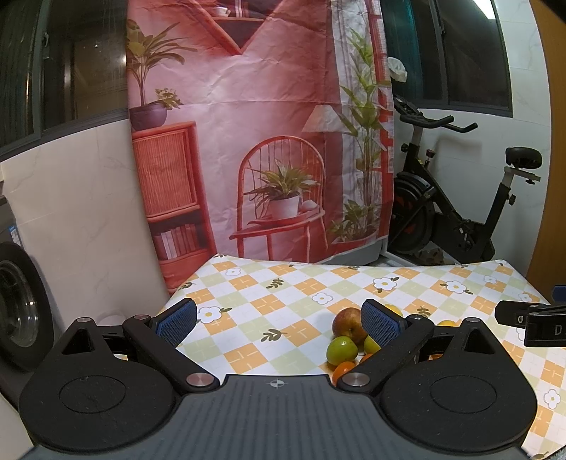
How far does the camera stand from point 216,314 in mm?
517

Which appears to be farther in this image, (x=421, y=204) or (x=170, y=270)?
(x=421, y=204)

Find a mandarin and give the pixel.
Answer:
(342, 371)

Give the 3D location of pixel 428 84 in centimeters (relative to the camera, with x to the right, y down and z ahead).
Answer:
(106.6, -109.9, 141.8)

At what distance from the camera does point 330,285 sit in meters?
0.59

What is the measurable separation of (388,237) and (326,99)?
0.90m

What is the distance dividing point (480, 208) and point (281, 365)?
1.50 m

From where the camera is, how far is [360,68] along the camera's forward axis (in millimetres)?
1037

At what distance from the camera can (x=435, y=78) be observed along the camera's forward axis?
1.33m

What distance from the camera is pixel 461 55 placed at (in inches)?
41.89

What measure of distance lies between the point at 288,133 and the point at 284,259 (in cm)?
52.6

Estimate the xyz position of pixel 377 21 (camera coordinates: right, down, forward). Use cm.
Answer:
(53.7, -117.0, 98.1)

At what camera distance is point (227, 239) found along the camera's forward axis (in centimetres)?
98.4

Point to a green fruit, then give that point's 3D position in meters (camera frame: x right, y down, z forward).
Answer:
(341, 350), at (0.095, 0.165, 0.360)

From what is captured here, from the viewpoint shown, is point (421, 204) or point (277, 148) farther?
point (421, 204)

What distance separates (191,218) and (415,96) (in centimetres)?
174.4

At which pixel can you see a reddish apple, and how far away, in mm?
(348, 323), 395 mm

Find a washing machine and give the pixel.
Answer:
[18, 304]

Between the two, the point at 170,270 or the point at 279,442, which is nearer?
the point at 279,442

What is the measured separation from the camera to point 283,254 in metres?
1.14

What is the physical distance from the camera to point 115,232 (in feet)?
3.37

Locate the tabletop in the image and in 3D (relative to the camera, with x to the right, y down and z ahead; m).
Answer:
[269, 304], at (-0.018, 0.136, 0.538)
